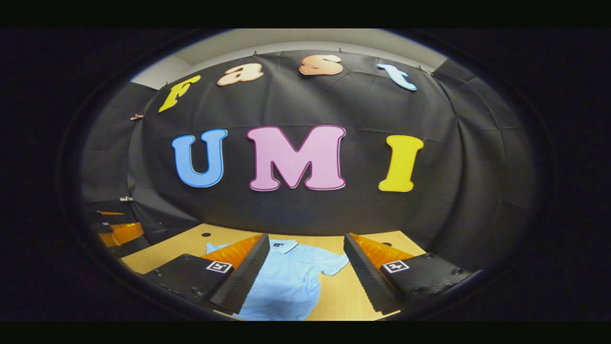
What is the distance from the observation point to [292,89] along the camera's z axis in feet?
1.449

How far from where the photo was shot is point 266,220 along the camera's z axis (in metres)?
0.635

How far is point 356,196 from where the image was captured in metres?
0.578

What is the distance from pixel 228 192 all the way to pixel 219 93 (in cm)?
53.9

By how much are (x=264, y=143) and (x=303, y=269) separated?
54.6 centimetres

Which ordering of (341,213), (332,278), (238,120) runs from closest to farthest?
(332,278), (238,120), (341,213)

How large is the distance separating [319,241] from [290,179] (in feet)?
1.189

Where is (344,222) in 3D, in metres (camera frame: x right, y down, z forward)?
(0.177, 0.203, 0.630)

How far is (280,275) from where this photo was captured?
0.388 meters

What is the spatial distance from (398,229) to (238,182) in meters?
0.863

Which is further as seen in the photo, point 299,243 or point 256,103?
point 299,243

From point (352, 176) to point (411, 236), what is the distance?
23.21 inches

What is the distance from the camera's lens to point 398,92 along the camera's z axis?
40.5 cm

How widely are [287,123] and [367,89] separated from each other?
1.266ft

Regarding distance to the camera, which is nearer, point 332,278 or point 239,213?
point 332,278

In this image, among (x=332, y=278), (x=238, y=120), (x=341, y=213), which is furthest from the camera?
(x=341, y=213)

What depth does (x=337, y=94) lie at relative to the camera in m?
0.446

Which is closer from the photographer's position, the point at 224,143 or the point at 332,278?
the point at 332,278

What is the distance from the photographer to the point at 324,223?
63.6 centimetres

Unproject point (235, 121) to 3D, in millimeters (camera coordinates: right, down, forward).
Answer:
(-285, -283, 476)

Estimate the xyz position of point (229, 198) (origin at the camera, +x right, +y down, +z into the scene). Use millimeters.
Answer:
(-347, 80, 589)

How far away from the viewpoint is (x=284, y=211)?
0.611 meters

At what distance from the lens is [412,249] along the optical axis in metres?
0.449
